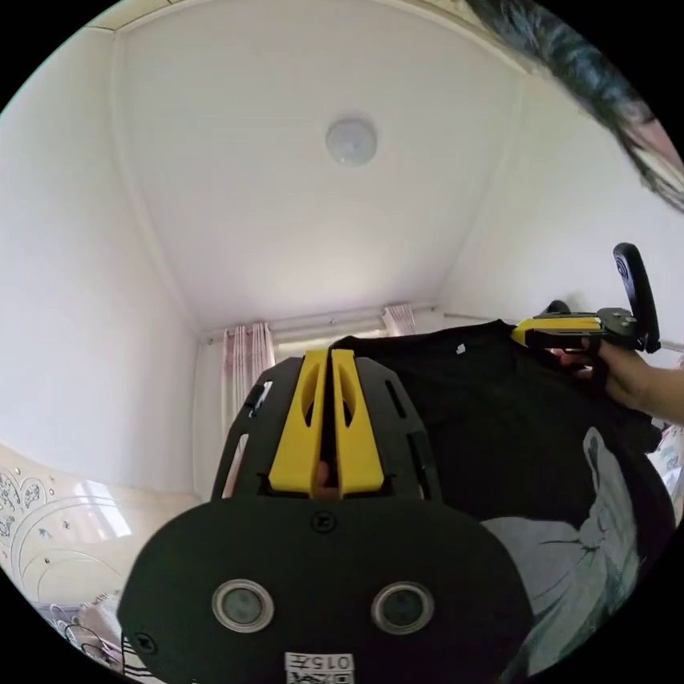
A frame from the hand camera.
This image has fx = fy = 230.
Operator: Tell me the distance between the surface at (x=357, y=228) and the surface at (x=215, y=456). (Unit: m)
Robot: It comes to 2.866m.
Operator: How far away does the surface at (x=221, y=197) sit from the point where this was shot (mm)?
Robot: 1604mm.
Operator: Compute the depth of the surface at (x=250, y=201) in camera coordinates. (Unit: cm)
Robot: I'd estimate 172.9cm.
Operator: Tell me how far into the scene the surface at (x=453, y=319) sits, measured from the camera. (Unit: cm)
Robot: Depth: 334.0cm.
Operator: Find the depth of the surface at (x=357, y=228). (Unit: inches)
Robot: 89.3in from the camera.
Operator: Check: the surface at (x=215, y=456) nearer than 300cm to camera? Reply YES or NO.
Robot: YES.
